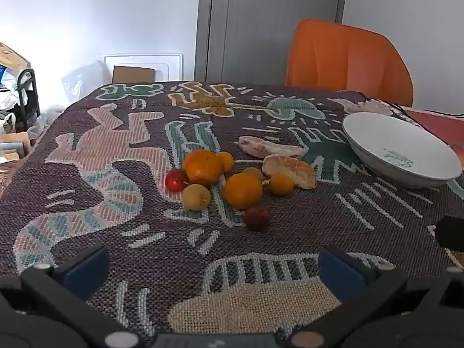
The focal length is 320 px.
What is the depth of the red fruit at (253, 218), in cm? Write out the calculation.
True span ~ 2.4 cm
Opposite edges: (243, 218), (269, 218)
Span in pixels = 269 - 243 = 26 px
Distance = focal length * true span / span in pixels = 320 * 2.4 / 26 = 29.5 cm
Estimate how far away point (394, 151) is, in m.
0.46
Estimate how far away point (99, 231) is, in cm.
27.0
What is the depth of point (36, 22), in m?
1.50
